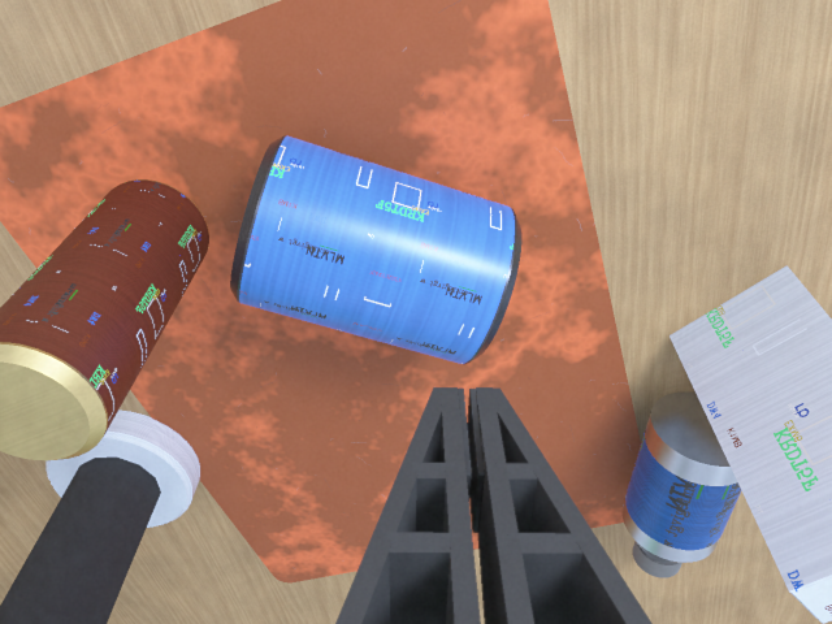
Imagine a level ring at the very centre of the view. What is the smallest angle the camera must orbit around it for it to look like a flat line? 55°
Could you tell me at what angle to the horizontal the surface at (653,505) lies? 53°
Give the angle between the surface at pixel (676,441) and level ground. 90°
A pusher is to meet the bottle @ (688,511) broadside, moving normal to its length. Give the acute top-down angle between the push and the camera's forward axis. 89°
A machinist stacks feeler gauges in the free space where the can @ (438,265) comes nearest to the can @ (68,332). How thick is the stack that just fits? 0.9 inches
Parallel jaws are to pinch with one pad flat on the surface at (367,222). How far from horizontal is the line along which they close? 43°
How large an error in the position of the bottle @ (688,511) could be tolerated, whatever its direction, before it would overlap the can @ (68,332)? 9.9 inches
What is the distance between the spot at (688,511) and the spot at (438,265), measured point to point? 8.3 inches
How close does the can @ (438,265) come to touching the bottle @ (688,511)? 4.8 inches
